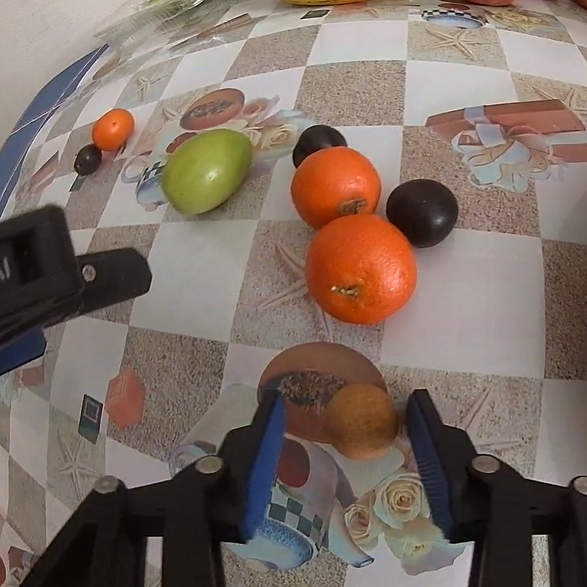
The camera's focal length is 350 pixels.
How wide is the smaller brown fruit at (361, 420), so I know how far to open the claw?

About 24 millimeters, judging by the image.

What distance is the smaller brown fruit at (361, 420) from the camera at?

I'd say 111 millimeters.

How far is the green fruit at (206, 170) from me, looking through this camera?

Depth: 146 millimeters.

